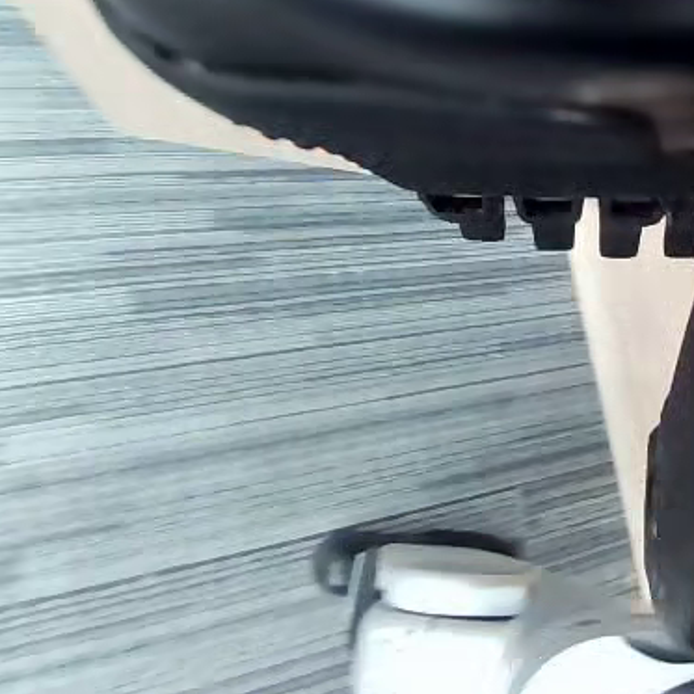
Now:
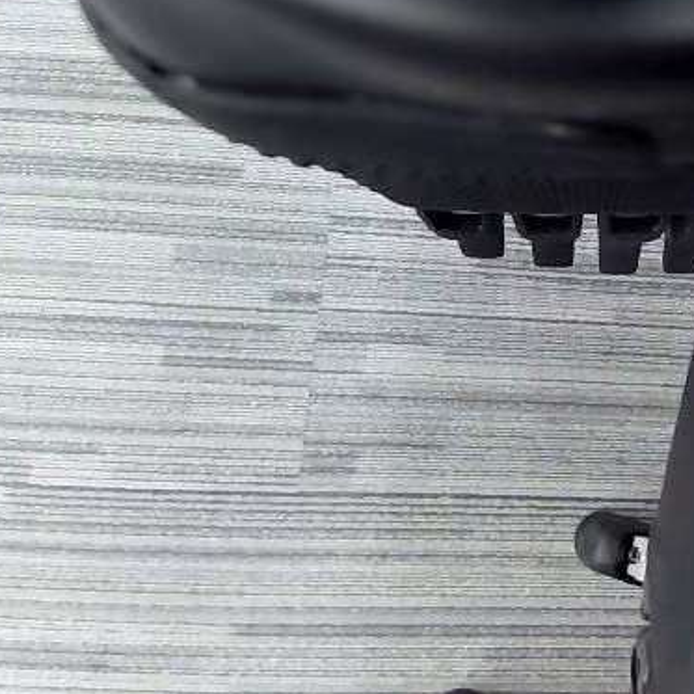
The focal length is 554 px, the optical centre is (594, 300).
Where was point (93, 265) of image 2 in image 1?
out of view
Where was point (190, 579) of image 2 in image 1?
out of view
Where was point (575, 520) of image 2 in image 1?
[306, 558]
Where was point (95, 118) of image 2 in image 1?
out of view
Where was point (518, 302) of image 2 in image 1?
[193, 344]
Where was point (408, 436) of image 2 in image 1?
[77, 523]
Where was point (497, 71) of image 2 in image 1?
on the gripper
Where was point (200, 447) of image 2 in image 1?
out of view
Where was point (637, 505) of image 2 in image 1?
[374, 523]
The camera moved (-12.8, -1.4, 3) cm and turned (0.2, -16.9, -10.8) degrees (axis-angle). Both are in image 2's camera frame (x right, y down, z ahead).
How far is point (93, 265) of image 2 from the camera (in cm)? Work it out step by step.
Match in image 1: out of view, so can't triangulate
Estimated depth ≈ 50.9 cm
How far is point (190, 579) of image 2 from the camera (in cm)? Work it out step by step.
Match in image 1: out of view, so can't triangulate
Estimated depth ≈ 49.4 cm
